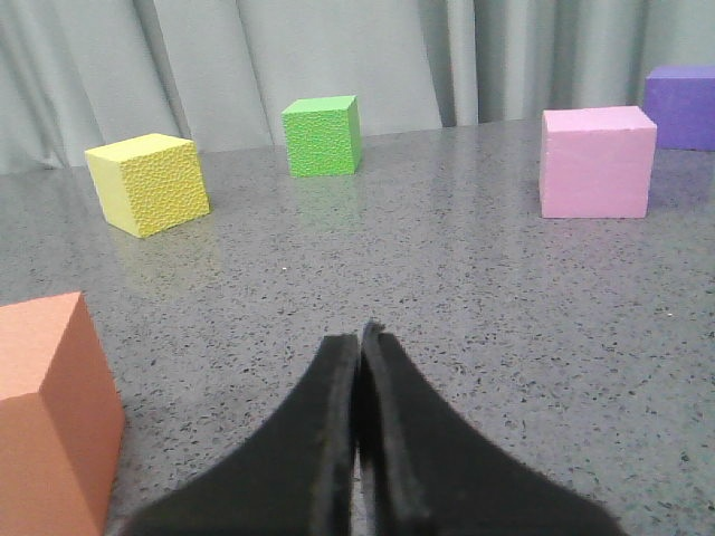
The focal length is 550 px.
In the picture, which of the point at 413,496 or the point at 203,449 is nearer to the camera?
the point at 413,496

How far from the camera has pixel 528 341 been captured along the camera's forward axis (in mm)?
250

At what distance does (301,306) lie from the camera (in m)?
0.298

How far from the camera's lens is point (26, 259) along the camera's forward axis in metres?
0.399

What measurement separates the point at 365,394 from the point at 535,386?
13.9cm

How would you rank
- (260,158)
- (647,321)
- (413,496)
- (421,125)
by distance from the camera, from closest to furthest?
(413,496) → (647,321) → (260,158) → (421,125)

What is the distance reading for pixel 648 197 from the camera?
38.7 centimetres

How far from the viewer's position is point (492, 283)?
30.1 cm

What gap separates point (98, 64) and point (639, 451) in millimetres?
593

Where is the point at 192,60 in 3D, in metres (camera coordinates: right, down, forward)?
(-0.175, -0.193, 0.583)

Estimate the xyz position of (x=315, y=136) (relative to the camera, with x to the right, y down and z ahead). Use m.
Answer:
(-0.038, -0.096, 0.492)

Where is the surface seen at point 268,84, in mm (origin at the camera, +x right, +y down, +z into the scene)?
(-100, -176, 609)

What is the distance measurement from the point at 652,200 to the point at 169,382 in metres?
0.330

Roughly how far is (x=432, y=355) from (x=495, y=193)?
0.680ft

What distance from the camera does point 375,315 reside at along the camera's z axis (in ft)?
0.926

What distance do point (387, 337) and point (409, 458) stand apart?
0.157ft

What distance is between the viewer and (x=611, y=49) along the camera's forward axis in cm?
60.8

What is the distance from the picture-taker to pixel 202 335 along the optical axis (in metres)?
0.282

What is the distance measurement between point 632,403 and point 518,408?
42 mm

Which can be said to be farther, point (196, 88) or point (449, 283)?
point (196, 88)

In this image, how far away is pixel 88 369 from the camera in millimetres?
197

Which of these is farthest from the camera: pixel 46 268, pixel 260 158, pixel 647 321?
pixel 260 158
